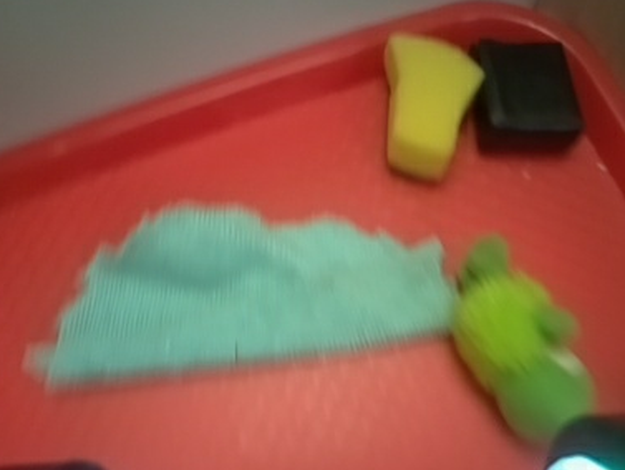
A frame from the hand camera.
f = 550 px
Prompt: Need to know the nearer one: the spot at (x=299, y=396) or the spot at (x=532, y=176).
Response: The spot at (x=299, y=396)

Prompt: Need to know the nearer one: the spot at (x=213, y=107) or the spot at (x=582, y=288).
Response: The spot at (x=582, y=288)

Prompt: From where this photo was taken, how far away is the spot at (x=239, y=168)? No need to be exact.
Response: 26 centimeters

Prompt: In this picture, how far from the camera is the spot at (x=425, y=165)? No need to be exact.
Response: 24 centimeters

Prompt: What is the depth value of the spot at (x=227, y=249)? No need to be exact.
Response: 23 centimeters

